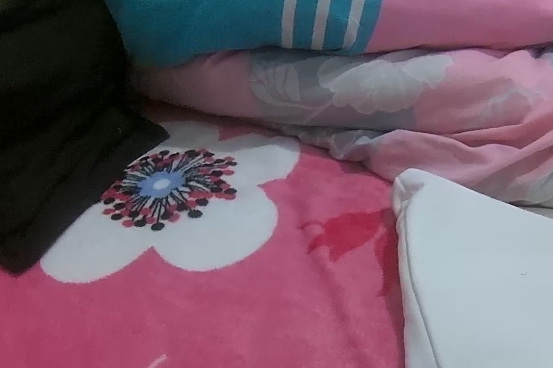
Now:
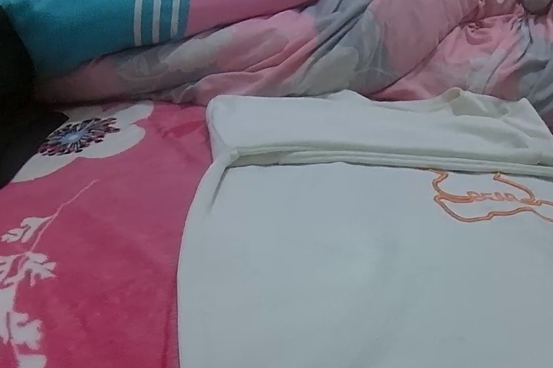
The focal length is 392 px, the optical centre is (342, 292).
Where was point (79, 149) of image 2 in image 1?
[159, 222]
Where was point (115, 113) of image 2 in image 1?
[237, 149]
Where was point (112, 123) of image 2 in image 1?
[227, 173]
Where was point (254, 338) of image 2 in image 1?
out of view
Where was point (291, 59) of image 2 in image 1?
[538, 144]
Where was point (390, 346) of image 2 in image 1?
out of view
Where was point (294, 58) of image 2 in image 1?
[542, 143]
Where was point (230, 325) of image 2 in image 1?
out of view
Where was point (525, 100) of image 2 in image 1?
out of view
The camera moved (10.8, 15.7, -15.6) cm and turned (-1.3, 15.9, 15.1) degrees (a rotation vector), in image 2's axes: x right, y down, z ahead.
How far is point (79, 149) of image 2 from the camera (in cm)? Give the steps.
In image 1: (159, 222)
Lens distortion: too large to triangulate
Depth by eye ≈ 36.0 cm
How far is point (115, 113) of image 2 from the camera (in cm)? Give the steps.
In image 1: (237, 149)
Lens distortion: too large to triangulate
Depth by eye ≈ 44.9 cm
